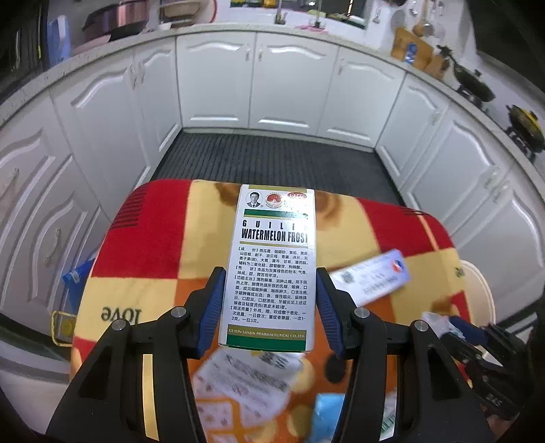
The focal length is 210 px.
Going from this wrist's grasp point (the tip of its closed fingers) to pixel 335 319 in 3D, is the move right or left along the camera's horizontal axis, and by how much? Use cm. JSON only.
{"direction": "right", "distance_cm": 2.7}

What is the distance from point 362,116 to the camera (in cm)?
117.0

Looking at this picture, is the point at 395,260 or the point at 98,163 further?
the point at 98,163

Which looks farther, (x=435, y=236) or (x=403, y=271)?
(x=435, y=236)

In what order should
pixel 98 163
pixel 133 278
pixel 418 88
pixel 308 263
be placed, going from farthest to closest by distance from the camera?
pixel 418 88 → pixel 98 163 → pixel 133 278 → pixel 308 263

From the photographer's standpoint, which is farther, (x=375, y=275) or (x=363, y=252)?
(x=363, y=252)

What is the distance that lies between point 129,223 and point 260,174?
906mm

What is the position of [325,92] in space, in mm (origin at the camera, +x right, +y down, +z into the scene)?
(337, -786, 1059)

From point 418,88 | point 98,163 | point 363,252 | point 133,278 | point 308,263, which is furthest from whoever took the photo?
point 418,88

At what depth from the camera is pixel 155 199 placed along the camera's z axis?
27.4 centimetres

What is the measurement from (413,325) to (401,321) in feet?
0.618

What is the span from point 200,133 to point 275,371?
57.19 inches

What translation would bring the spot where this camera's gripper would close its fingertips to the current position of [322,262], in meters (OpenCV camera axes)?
(0.063, 0.013, 0.111)

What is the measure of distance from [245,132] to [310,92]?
0.505 meters

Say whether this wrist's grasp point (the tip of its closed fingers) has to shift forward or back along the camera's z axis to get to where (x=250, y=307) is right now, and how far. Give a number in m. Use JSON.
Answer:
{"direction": "back", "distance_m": 0.028}

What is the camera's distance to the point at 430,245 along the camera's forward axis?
0.906ft

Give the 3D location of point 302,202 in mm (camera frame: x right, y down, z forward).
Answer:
(21, -13, 132)

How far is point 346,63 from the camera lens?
88.6 cm

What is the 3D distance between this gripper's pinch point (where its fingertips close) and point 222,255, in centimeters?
11.7

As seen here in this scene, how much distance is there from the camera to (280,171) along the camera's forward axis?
1.137 m

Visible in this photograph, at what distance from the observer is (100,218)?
1.783 ft

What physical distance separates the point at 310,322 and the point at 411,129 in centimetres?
129.4

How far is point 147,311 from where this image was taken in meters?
0.183

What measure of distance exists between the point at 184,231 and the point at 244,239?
0.156 metres

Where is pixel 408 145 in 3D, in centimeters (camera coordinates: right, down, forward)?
(81.3, -45.1, 96.9)

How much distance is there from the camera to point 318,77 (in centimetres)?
98.2

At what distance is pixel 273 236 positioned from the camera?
12.1 cm
